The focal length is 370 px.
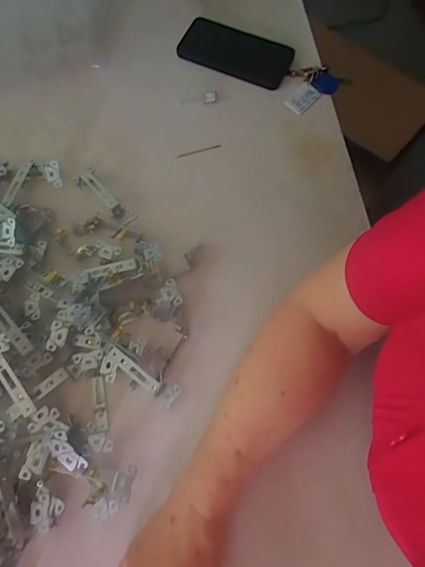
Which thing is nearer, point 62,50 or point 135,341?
point 135,341

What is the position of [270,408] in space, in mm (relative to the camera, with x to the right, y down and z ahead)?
(55, 118, 349)

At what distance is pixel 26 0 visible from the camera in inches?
17.35

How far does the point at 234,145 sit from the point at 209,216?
0.10 metres

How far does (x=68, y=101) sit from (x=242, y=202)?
290 mm

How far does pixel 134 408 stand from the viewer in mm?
411

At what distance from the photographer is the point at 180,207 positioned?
505 millimetres

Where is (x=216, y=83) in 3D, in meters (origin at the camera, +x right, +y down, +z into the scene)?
(0.007, -0.307, 0.566)

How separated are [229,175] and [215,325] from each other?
0.21 meters

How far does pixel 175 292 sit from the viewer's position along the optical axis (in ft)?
1.41

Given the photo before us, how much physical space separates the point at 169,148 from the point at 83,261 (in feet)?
0.64

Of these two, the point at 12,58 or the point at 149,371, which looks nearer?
the point at 149,371

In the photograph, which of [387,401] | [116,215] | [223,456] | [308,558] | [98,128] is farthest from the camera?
[98,128]

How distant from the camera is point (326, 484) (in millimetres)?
412

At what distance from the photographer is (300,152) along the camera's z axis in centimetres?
50.1

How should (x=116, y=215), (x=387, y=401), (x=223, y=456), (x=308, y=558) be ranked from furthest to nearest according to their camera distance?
1. (x=116, y=215)
2. (x=308, y=558)
3. (x=223, y=456)
4. (x=387, y=401)

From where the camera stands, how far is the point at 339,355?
1.203ft

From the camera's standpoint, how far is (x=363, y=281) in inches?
12.30

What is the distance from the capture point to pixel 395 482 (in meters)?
0.28

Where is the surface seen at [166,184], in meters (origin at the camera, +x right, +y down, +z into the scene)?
(-0.063, -0.137, 0.509)

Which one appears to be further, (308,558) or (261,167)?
(261,167)

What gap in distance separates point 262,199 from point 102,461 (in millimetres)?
376

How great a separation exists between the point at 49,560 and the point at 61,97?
568mm
